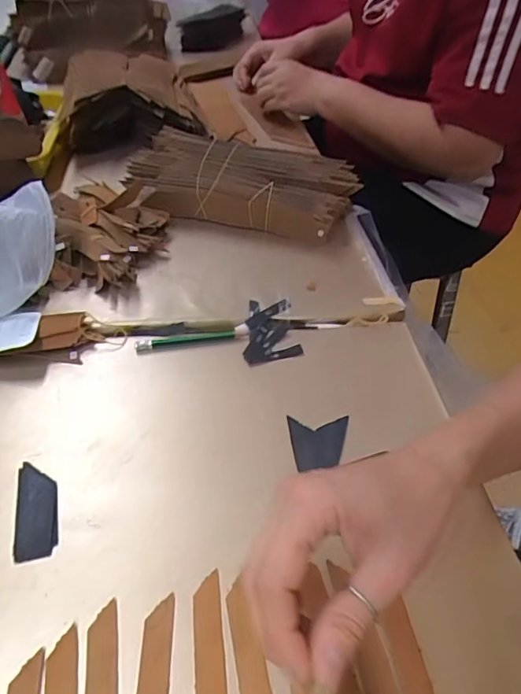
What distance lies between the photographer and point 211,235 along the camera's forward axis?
591 millimetres

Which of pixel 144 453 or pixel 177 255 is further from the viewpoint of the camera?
pixel 177 255

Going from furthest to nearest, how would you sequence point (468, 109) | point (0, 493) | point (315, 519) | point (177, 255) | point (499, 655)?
point (468, 109), point (177, 255), point (0, 493), point (499, 655), point (315, 519)

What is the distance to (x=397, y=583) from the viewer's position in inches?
8.62

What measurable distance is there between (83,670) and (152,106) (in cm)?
67.3

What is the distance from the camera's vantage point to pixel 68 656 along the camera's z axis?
279mm

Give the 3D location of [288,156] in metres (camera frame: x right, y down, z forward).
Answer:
(0.034, -0.232, 0.619)

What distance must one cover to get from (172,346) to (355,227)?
0.294 meters

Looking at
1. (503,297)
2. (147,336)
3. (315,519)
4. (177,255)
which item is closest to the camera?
(315,519)

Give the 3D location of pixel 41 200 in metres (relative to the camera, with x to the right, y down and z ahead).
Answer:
(-0.189, -0.126, 0.438)

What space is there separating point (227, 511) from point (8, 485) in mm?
152

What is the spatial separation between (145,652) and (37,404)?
0.206m

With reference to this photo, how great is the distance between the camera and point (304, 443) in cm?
39.3

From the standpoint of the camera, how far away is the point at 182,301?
0.495 meters

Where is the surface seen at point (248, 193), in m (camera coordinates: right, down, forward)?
(-0.014, -0.175, 0.581)

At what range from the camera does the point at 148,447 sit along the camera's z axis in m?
0.383

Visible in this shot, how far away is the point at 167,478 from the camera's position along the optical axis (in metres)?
0.363

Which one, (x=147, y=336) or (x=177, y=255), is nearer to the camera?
(x=147, y=336)

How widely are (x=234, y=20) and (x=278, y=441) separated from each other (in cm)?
114.1

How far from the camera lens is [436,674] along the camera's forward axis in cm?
28.6

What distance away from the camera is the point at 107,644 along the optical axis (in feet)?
0.933

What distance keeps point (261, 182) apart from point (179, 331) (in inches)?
8.91

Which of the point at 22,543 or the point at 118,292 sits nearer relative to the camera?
the point at 22,543
